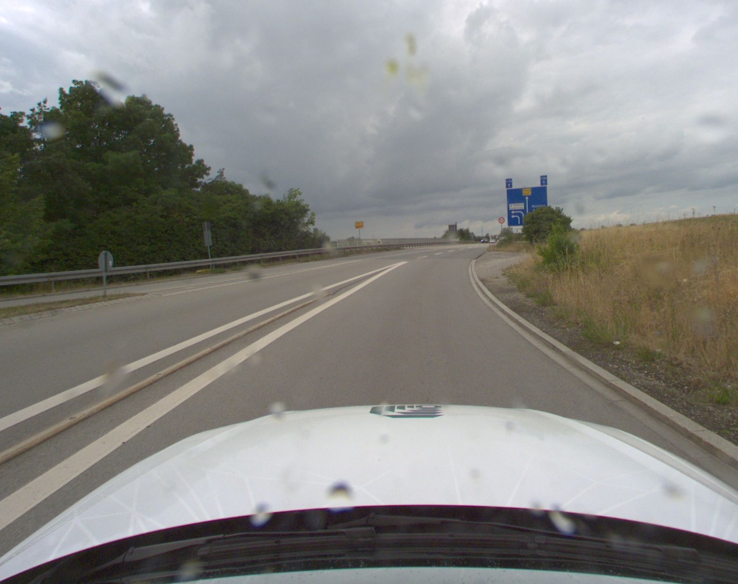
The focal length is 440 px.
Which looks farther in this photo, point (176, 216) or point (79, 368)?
point (176, 216)

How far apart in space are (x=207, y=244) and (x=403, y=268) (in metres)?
14.9

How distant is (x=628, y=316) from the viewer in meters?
5.96

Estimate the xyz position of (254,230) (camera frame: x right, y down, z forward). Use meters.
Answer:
(-8.57, -4.68, 33.57)

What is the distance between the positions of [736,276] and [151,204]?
98.9ft

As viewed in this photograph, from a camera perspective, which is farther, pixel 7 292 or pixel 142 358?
pixel 7 292

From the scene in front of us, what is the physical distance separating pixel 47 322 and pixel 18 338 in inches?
67.9

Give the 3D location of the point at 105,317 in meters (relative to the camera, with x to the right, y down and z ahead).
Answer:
(-5.70, 0.50, 10.17)

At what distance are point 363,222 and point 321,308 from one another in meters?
32.4

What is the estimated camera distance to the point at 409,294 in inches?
497

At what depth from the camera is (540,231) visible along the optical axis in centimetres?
3016

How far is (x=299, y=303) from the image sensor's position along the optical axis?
448 inches

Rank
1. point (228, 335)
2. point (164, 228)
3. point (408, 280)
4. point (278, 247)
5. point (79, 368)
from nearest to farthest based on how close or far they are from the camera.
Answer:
point (79, 368), point (228, 335), point (408, 280), point (164, 228), point (278, 247)

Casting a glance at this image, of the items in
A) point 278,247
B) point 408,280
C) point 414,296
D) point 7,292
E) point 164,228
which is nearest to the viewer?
point 414,296

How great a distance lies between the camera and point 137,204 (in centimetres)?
2927

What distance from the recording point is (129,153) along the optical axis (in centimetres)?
2922

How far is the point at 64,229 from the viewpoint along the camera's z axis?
2473 centimetres

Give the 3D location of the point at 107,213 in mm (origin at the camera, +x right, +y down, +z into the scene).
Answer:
(-15454, -4738, 26957)

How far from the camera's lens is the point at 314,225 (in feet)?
133

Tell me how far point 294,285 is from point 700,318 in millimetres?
12729

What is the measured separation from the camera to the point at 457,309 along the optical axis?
9.77 meters

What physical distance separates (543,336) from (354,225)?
120 ft
